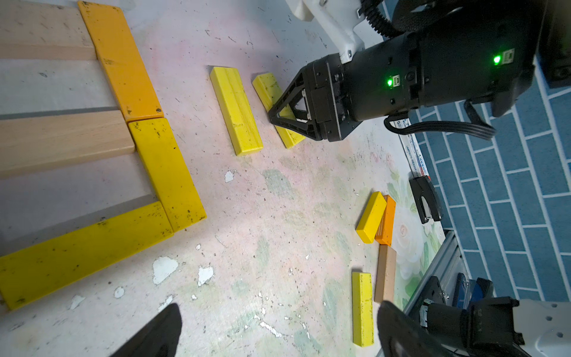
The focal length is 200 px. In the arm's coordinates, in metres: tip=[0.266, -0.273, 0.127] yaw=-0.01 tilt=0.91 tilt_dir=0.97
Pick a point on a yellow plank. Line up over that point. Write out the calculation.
Yellow plank: pixel (44, 267)
Going straight down, the gripper lands at: (207, 275)
Gap right in the image ≈ -0.102 m
Gap up in the image ≈ 0.015 m
Image right, in the arm's axes = (cos(yaw), sin(yaw)) = (cos(-0.01), sin(-0.01)) = (1.000, -0.010)
Image up, in the arm's axes = (-sin(yaw), cos(yaw)) = (0.010, 1.000)
Move = gap right * image right + gap up * image up = -0.102 * (1.000, -0.010) + 0.015 * (0.010, 1.000) = (-0.102, 0.016) m
New position = tip + move = (0.266, -0.273) + (-0.102, 0.016) = (0.164, -0.257) m
Length of the move = sqrt((-0.102)^2 + 0.016^2) = 0.103 m
Lined up already (within 0.02 m)? 0.103 >= 0.02, so no
